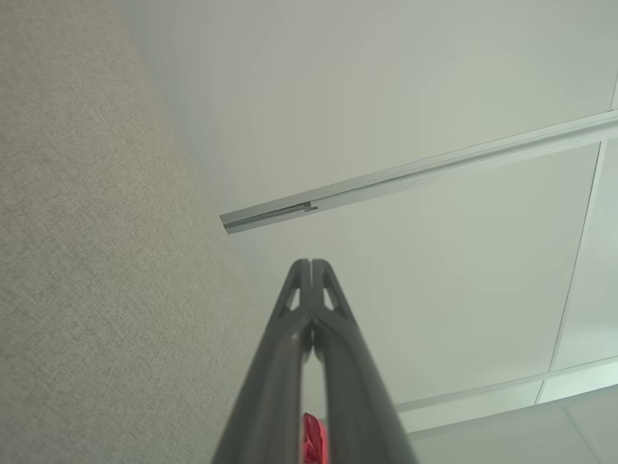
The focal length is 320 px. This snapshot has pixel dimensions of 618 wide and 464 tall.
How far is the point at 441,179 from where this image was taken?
789 mm

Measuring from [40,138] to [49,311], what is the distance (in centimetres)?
10.4

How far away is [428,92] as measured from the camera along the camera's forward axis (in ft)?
2.310

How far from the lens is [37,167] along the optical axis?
7.16 inches

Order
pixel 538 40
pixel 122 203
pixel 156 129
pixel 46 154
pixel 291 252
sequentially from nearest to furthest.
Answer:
1. pixel 46 154
2. pixel 122 203
3. pixel 156 129
4. pixel 538 40
5. pixel 291 252

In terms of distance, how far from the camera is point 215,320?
1.124 feet

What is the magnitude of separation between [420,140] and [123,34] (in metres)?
0.631

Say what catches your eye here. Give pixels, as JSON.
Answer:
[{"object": "red T-shirt", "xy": [312, 438]}]

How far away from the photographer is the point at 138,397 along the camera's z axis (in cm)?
20.8

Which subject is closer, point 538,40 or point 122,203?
point 122,203

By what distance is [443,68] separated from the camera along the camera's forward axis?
0.675 m

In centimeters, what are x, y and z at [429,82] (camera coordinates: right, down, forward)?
(26.6, -33.0, 69.4)

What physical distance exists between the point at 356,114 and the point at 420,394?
1.112 m

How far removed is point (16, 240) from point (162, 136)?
212mm

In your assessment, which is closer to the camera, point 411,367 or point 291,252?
point 291,252

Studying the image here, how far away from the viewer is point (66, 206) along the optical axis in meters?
0.194

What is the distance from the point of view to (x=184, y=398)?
254 mm

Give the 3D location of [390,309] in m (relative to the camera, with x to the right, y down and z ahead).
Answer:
(0.267, 0.251, 1.005)
